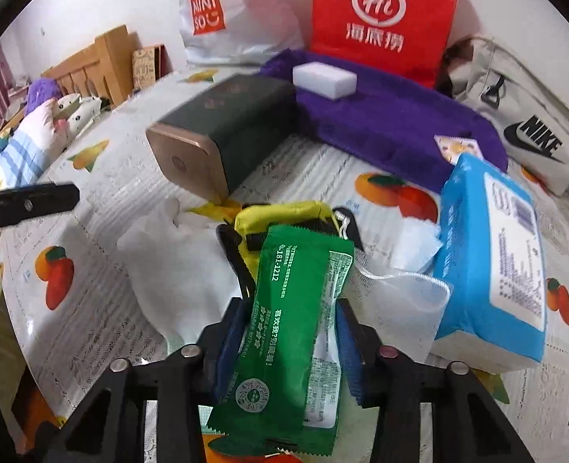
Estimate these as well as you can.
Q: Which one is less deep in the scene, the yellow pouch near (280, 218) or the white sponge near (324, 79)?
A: The yellow pouch
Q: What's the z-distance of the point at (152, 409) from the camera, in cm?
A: Around 10.9 centimeters
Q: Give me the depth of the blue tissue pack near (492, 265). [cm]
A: Around 10.2 centimeters
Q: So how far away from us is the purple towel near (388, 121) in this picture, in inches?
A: Around 10.6 inches
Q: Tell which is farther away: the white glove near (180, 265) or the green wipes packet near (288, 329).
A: The white glove
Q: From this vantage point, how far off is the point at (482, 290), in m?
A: Around 0.095 meters
